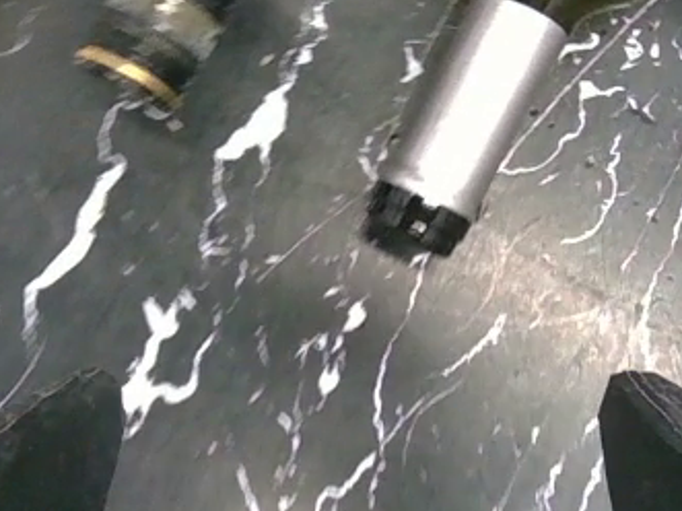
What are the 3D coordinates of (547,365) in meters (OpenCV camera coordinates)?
(0.068, 0.036, 0.286)

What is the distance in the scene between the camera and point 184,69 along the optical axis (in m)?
0.239

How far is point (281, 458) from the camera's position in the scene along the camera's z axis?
0.950ft

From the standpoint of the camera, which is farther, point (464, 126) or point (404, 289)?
point (404, 289)

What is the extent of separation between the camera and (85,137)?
298 millimetres

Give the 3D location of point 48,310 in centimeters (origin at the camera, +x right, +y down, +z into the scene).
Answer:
(-9.4, 1.8, 29.6)

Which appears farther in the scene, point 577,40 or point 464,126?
point 577,40

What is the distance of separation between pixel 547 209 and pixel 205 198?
11.1 cm

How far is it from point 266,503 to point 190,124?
125 millimetres

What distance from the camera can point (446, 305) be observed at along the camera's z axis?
0.948 ft

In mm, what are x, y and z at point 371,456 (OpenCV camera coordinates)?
(11, 65, 288)

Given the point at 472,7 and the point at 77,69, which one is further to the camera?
the point at 77,69

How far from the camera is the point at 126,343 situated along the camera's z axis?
11.57 inches

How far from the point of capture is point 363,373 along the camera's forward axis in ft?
0.949

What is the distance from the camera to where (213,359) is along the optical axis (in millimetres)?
292

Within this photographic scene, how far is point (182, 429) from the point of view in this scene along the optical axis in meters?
0.292

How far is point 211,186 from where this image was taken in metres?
0.295

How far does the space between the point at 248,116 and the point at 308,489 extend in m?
0.122

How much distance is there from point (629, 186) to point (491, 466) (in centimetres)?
10.2

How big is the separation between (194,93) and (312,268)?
0.068 metres

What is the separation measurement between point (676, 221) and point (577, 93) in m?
0.053
